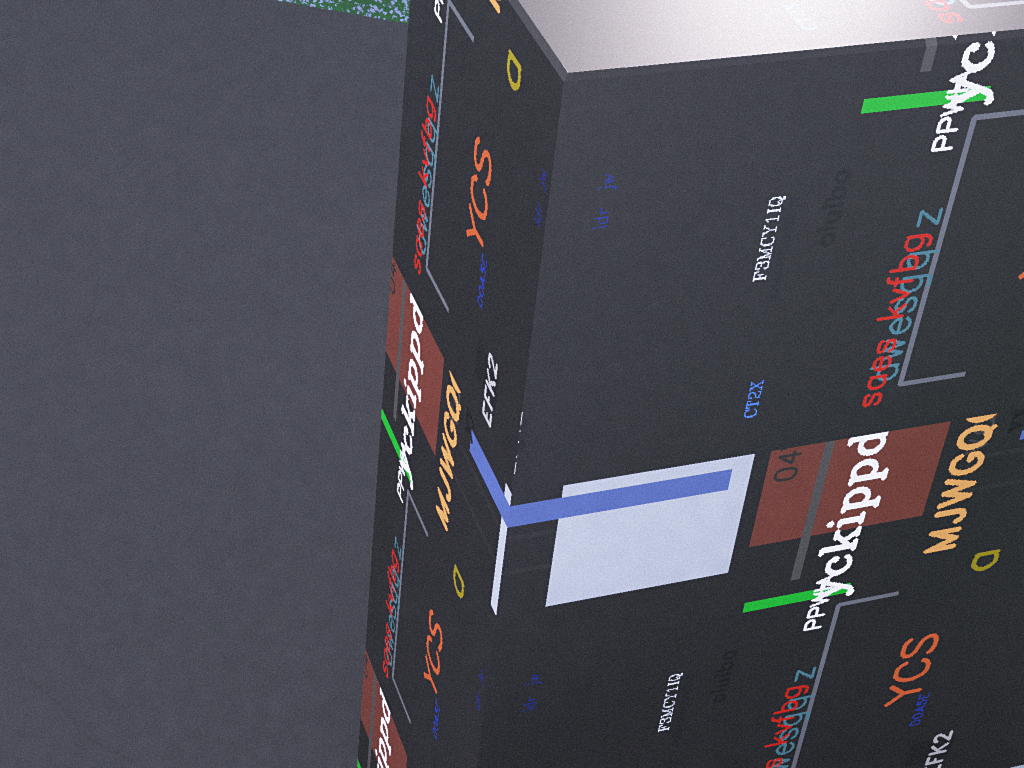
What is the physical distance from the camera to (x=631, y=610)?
319mm

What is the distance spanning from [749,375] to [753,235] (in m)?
0.03

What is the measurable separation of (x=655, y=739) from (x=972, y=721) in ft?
0.23

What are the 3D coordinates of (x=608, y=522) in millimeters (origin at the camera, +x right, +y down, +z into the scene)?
(15, 21, 304)

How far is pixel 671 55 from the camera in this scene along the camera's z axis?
0.26 m

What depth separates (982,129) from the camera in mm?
279

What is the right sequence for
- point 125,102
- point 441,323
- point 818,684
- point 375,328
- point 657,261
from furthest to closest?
point 125,102 > point 375,328 > point 818,684 > point 441,323 > point 657,261

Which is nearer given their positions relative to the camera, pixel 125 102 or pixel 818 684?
pixel 818 684

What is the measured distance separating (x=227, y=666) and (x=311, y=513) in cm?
5.8

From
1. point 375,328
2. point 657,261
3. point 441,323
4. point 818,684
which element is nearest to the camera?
point 657,261

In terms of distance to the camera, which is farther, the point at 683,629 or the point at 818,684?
the point at 818,684

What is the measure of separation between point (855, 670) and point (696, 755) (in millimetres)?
32

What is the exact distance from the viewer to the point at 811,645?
13.45 inches

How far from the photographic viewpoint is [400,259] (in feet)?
1.09

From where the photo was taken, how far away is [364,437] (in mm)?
544

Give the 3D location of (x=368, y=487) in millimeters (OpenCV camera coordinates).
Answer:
(-38, 28, 529)

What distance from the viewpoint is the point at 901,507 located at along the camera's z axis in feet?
1.07

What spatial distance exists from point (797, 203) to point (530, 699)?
0.322 feet

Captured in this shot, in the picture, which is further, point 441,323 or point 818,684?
point 818,684

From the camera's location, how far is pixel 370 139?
0.66 m

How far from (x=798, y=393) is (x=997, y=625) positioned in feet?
0.27

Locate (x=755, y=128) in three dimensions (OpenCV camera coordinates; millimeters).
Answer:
(32, -34, 265)

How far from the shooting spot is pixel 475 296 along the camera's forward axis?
0.972ft
